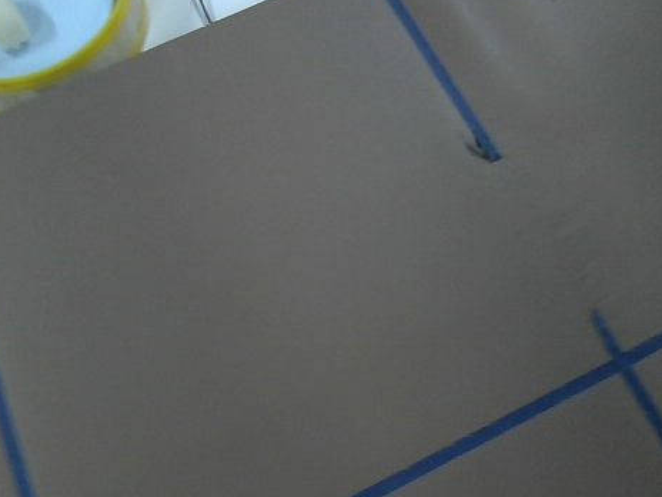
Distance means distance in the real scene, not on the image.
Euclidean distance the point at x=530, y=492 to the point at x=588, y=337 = 11.4 cm.
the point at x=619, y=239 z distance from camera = 49.1 cm.
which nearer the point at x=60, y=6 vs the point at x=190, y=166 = The point at x=190, y=166.
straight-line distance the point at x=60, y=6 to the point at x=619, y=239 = 53.6 cm.
